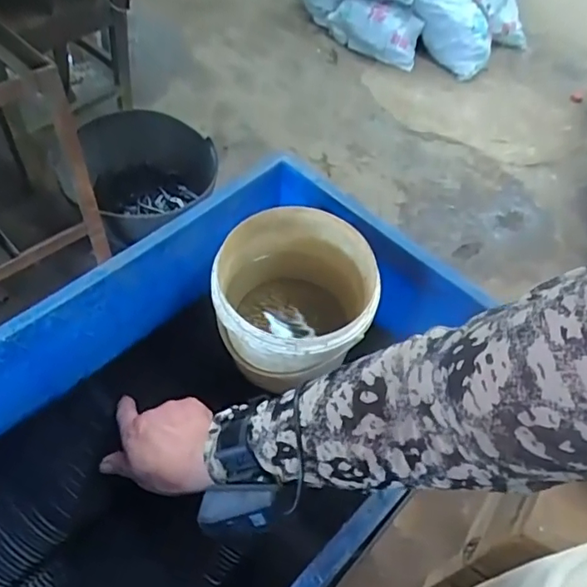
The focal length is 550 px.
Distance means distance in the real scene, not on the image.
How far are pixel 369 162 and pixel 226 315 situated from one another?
1551 mm

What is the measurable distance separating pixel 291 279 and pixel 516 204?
1.497 meters

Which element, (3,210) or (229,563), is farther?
(3,210)

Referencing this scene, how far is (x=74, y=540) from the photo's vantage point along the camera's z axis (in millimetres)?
513

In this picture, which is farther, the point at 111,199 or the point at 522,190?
the point at 522,190

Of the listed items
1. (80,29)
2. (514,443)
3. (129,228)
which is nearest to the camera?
(514,443)

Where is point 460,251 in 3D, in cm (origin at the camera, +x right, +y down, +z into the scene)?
(53.0, -13.3, 174.1)

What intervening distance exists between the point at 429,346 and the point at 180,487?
27.2cm

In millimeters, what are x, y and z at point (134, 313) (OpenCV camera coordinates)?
(-174, 21, 599)

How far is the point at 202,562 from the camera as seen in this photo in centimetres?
51.3

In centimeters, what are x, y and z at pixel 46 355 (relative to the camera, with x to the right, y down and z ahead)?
(-23.5, 5.9, 52.2)

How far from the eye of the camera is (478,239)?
5.890 ft

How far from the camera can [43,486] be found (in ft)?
1.761

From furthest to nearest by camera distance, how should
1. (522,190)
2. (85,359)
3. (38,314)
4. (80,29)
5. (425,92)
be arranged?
1. (425,92)
2. (522,190)
3. (80,29)
4. (85,359)
5. (38,314)

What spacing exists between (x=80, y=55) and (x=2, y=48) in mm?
1008

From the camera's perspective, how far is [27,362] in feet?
1.674

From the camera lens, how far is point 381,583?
3.533ft

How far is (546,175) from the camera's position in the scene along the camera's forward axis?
2058 mm

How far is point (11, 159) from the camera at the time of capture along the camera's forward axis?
61.27 inches

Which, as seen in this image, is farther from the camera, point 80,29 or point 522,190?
point 522,190

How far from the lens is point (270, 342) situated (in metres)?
0.493

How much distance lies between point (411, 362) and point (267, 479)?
0.165m

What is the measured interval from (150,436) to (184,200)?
1156mm
